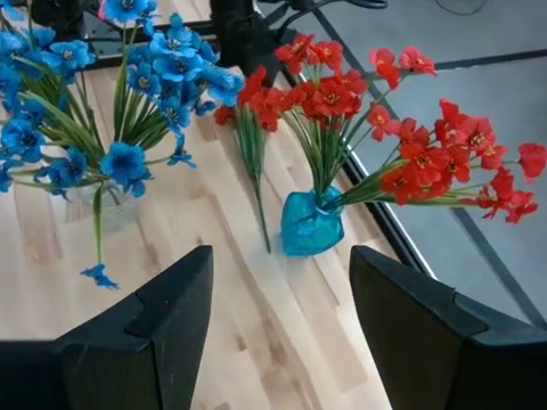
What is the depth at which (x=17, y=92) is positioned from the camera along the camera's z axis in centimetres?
27.8

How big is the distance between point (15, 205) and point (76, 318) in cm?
18.1

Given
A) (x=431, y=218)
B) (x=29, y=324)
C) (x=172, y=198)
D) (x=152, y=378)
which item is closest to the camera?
(x=152, y=378)

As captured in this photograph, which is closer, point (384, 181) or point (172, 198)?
point (384, 181)

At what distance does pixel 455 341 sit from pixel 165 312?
1.95 inches

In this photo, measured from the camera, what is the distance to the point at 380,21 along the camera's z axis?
2495 mm

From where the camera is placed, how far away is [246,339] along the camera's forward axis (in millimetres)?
468

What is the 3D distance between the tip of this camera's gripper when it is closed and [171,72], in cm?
22.0

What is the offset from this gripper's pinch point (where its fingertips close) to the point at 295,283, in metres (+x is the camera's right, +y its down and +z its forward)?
(0.025, 0.092, 0.413)

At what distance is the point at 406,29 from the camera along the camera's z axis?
8.258ft

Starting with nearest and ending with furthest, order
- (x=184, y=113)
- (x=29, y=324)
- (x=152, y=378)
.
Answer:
1. (x=152, y=378)
2. (x=184, y=113)
3. (x=29, y=324)

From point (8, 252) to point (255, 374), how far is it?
0.344m

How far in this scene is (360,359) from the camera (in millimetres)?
491

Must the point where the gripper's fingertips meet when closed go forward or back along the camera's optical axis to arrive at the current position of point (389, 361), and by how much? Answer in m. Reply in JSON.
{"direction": "back", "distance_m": 0.024}

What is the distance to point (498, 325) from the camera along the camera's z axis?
0.065 meters

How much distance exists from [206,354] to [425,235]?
57.76 inches

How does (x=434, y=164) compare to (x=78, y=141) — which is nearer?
(x=434, y=164)

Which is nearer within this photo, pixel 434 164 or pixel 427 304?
pixel 427 304

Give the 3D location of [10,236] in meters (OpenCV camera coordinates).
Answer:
(-0.338, 0.040, 0.458)

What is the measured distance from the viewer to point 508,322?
0.216 ft

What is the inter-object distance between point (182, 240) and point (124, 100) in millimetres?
226

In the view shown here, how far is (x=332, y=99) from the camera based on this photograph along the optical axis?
330mm

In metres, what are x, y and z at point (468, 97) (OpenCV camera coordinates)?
(1.186, -0.655, 2.292)

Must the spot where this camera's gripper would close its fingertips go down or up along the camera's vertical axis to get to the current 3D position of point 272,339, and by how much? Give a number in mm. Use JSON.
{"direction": "down", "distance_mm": 155}

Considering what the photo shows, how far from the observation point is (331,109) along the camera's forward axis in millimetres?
329

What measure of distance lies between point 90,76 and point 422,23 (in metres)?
2.616

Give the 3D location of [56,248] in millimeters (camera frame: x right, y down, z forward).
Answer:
(-280, 57, 464)
